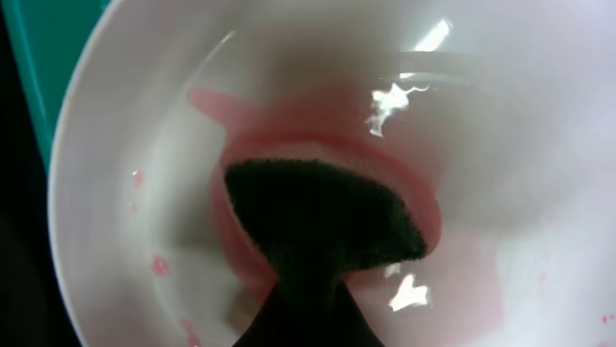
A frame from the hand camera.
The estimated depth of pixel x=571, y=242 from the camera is 8.5 centimeters.
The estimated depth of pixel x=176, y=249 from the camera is 9.6 centimeters.
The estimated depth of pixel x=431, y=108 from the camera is 8.4 centimeters.
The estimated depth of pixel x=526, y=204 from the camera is 8.6 centimeters.
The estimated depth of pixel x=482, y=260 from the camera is 9.3 centimeters.
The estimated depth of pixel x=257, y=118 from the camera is 8.8 centimeters.
